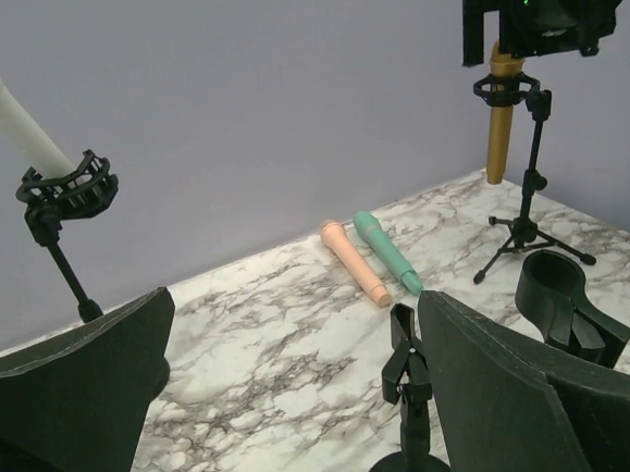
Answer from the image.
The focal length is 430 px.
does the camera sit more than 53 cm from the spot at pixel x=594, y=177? Yes
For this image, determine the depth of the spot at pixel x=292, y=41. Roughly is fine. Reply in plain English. It's 70 cm away.
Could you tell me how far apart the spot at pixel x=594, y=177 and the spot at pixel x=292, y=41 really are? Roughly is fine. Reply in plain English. 62 cm or so.
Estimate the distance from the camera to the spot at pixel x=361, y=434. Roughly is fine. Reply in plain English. Depth: 49 cm.
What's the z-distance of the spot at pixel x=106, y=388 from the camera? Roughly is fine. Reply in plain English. The camera is 10 cm from the spot at pixel x=106, y=388.
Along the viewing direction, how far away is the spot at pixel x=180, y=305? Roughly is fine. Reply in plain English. Its depth is about 73 cm.
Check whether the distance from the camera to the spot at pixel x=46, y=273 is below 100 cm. Yes
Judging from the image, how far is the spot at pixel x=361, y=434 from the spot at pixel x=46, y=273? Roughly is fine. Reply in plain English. My estimate is 55 cm.
